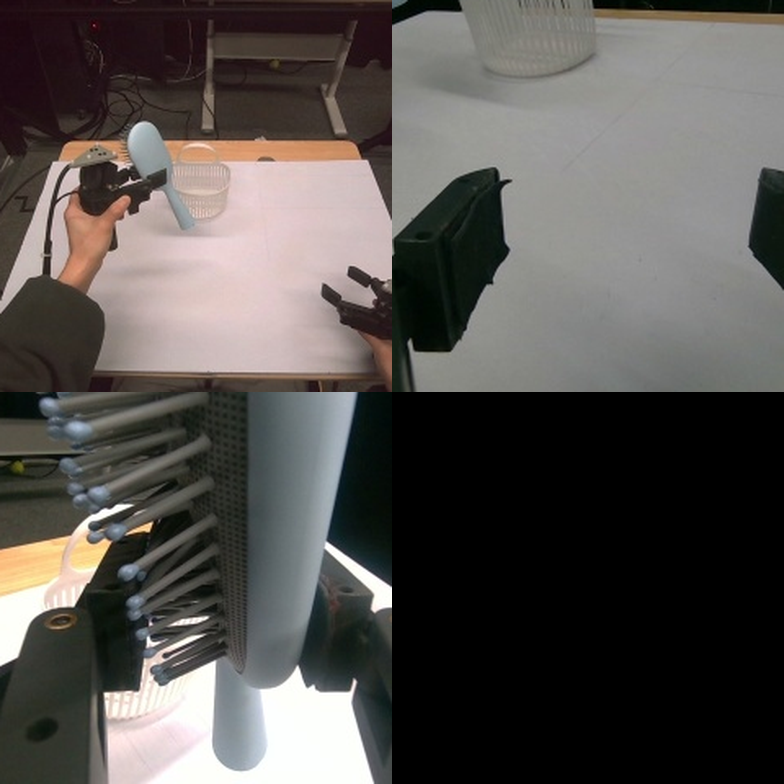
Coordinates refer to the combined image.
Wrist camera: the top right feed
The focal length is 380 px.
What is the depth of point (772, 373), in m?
0.133
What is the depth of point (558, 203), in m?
0.216
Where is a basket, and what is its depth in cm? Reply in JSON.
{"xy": [528, 21], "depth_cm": 32.8}
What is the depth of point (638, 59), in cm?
36.0
